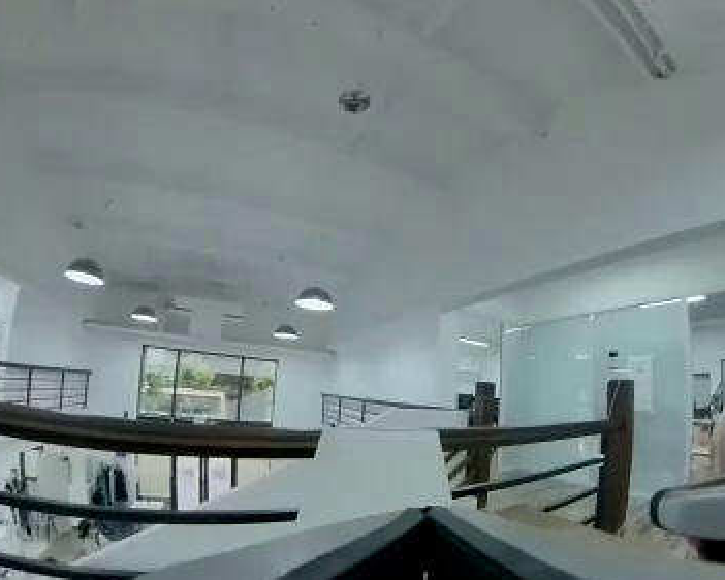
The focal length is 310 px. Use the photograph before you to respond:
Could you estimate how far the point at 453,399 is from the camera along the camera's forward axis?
12.533 ft

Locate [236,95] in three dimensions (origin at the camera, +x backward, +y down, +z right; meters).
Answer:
(-2.930, -1.906, -1.266)

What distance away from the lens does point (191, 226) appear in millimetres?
4879

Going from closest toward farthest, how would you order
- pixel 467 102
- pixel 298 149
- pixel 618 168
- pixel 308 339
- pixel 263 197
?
1. pixel 618 168
2. pixel 467 102
3. pixel 298 149
4. pixel 263 197
5. pixel 308 339

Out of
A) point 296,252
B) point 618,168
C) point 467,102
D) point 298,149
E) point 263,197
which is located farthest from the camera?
point 296,252

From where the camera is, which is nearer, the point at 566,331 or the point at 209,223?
the point at 566,331

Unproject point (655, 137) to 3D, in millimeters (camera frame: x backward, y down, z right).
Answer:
(-1604, -1253, 1994)

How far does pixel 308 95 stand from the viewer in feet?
9.558

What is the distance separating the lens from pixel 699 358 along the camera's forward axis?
2737 millimetres

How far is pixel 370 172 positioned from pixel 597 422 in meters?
3.514

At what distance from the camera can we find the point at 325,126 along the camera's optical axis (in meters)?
3.253

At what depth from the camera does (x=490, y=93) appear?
2537mm

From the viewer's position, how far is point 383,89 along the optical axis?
9.058 feet

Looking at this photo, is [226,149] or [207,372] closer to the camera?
[226,149]

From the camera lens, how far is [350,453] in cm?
31.3

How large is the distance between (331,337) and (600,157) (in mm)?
5725

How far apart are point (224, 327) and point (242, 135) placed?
4259 mm

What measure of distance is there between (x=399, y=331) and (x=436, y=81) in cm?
345.0

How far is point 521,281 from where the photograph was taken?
259.7 centimetres

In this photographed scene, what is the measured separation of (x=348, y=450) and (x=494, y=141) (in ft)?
11.712

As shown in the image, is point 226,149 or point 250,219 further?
point 250,219

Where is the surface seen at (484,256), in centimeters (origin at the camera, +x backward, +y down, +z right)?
(-310.2, -37.7, 124.1)

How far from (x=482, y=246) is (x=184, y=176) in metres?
3.759
